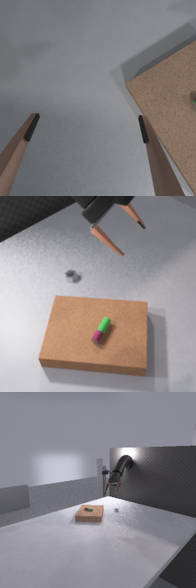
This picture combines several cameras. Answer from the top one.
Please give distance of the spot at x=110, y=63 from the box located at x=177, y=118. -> They're about 17.2 centimetres apart.
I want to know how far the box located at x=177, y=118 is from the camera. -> Its depth is about 24.1 centimetres.
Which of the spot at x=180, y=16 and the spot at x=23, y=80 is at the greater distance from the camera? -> That would be the spot at x=23, y=80.
